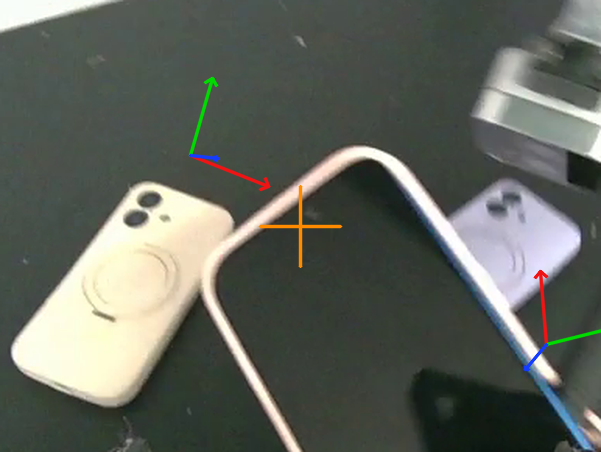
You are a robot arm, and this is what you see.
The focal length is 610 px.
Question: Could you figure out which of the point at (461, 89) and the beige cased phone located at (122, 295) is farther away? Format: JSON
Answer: {"value": "point at (461, 89)"}

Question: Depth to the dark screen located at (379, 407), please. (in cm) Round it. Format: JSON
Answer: {"value_cm": 17}

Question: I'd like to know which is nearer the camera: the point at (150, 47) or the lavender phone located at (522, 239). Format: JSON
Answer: {"value": "lavender phone located at (522, 239)"}

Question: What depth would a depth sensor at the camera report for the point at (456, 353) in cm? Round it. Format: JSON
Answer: {"value_cm": 16}

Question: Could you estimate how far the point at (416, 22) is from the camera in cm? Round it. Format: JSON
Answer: {"value_cm": 61}

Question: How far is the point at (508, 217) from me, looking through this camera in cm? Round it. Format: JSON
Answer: {"value_cm": 43}

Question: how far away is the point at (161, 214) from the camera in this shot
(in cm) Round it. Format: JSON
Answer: {"value_cm": 42}

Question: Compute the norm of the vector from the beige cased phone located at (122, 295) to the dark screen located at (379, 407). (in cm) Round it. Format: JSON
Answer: {"value_cm": 25}

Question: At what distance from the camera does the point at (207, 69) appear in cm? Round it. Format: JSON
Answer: {"value_cm": 54}

